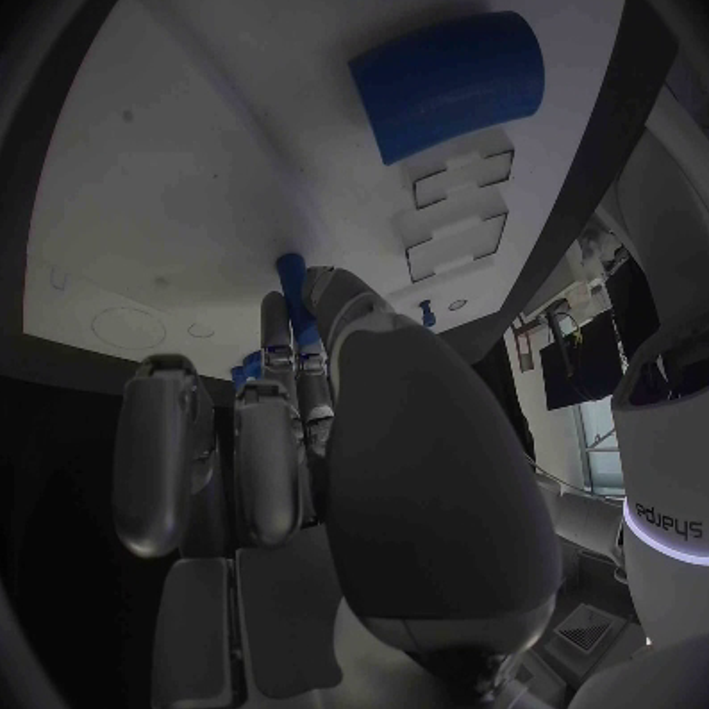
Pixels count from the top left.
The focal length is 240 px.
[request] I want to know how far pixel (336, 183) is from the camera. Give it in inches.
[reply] 4.3 in
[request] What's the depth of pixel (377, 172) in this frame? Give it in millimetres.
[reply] 110 mm
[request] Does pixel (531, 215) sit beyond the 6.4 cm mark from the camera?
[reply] Yes
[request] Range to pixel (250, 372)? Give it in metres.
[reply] 0.251 m
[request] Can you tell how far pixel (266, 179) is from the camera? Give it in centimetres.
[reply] 8.5 cm
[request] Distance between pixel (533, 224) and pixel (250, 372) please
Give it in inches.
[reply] 11.8 in
